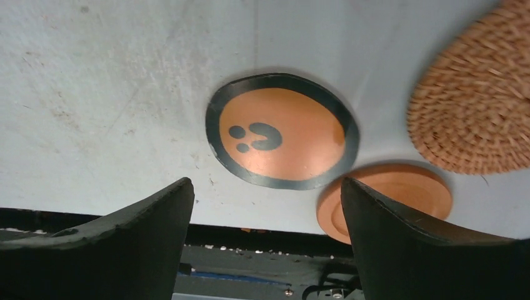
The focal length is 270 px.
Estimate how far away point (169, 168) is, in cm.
18.3
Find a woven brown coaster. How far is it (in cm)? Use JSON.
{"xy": [468, 118], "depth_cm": 13.4}
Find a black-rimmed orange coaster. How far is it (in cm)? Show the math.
Location: (282, 131)
Edge pixels: (206, 131), (358, 131)
Apparent size = 358 - 206 = 152 px
Real size ≈ 8.6 cm
Distance from the camera = focal length × real size / apparent size = 270 × 8.6 / 152 = 15.3 cm
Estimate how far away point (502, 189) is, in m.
0.172
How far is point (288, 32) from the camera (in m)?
0.117
